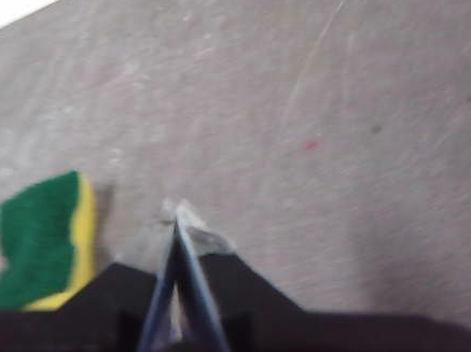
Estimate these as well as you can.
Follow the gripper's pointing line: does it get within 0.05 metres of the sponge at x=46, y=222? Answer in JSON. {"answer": false}
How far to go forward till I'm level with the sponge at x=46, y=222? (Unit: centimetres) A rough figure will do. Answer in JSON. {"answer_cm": 15}
